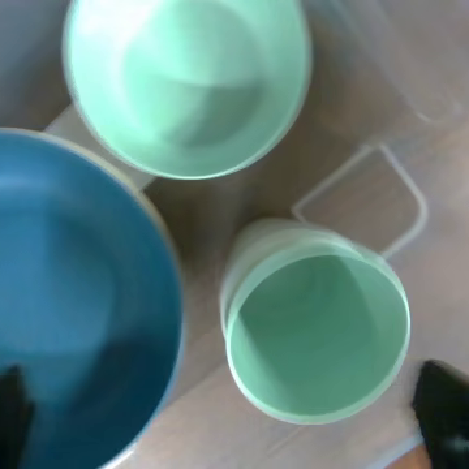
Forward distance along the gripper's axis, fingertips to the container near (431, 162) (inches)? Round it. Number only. 8
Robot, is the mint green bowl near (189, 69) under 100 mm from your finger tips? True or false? false
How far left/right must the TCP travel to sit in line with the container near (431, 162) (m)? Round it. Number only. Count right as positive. +0.14
